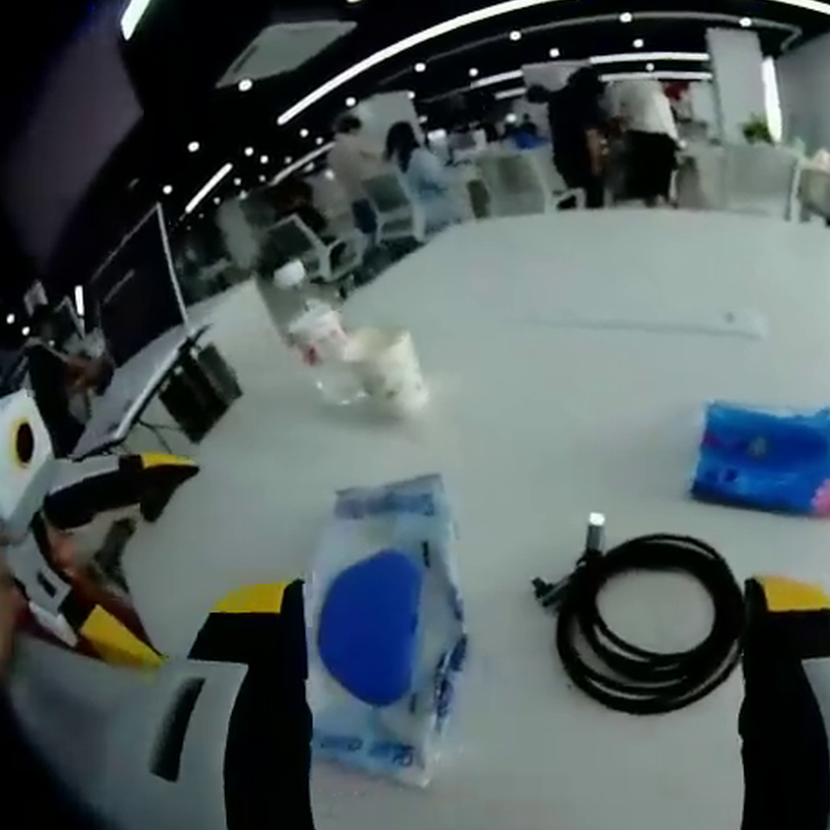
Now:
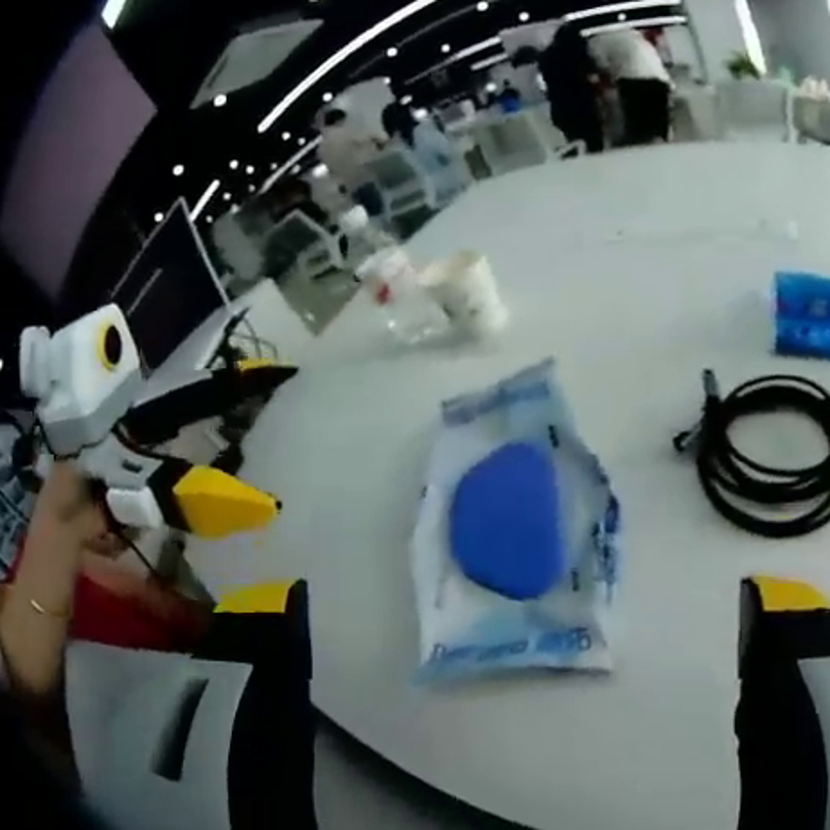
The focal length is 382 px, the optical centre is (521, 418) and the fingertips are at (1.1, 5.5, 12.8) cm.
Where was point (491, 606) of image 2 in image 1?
[341, 700]
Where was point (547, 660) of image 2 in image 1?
[373, 765]
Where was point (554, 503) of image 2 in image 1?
[412, 623]
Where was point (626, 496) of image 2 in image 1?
[481, 633]
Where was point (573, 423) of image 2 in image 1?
[446, 547]
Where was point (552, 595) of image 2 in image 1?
[392, 708]
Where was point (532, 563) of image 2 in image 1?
[382, 673]
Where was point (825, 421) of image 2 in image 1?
[718, 596]
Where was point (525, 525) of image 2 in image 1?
[383, 636]
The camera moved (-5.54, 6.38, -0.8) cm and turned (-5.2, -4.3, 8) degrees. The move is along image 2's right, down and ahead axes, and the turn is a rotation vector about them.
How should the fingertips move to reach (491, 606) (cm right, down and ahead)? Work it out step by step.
Match in image 1: (341, 700)
Lens distortion: too large to triangulate
Depth by eye ≈ 19.7 cm
Right of the camera ≈ -1.7 cm
Down from the camera ≈ 10.6 cm
Offset = (right, down, depth) − fingertips = (-1.7, 10.6, 19.7) − (1.1, 5.5, 12.8) = (-2.8, 5.1, 6.9) cm
Would the fingertips close on that exact spot? no
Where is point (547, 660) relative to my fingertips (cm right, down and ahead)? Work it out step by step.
Match in image 1: (373, 765)
Lens distortion: too large to triangulate
Depth by eye ≈ 15.7 cm
Right of the camera ≈ 1.2 cm
Down from the camera ≈ 11.6 cm
Offset = (right, down, depth) − fingertips = (1.2, 11.6, 15.7) − (1.1, 5.5, 12.8) = (0.1, 6.1, 2.9) cm
Would the fingertips close on that exact spot? no
